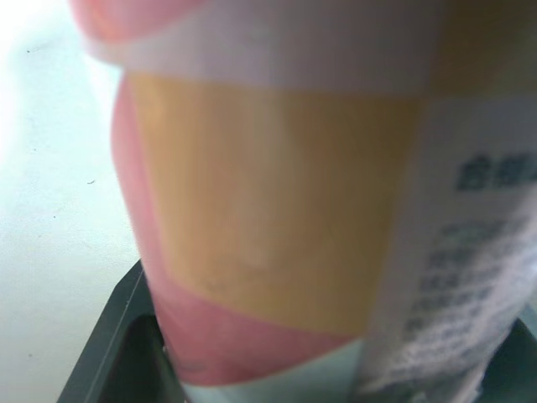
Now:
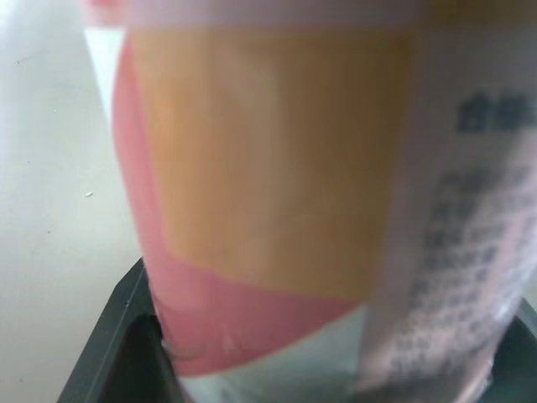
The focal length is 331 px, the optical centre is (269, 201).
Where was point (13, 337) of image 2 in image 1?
[14, 326]
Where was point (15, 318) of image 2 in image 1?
[15, 307]
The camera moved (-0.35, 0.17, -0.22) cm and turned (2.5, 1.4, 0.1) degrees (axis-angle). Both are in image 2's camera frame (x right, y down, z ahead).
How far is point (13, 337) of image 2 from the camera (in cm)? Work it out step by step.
Match in image 1: (14, 326)
Lens distortion: small
Without the rotation = (14, 326) rotated by (-2.5, -1.4, -0.1) degrees = (-4, 346)
Parallax in x = -4 - 13 = -17 px
Pixels from centre = -4 - 269 = -273 px
Depth = (focal length * move right - pixels from centre * move ahead) / parallax = (331 * (-0.35) - (-273) * (-0.22)) / (-17) = (-115.85 - 60.06) / (-17) = -175.91 / (-17) = 10.3 cm
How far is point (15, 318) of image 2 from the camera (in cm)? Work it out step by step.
Match in image 1: (15, 307)
Lens distortion: small
Without the rotation = (15, 307) rotated by (-2.5, -1.4, -0.1) degrees = (-2, 326)
Parallax in x = -2 - 15 = -17 px
Pixels from centre = -2 - 269 = -271 px
Depth = (focal length * move right - pixels from centre * move ahead) / parallax = (331 * (-0.35) - (-271) * (-0.22)) / (-17) = (-115.85 - 59.62) / (-17) = -175.47 / (-17) = 10.3 cm
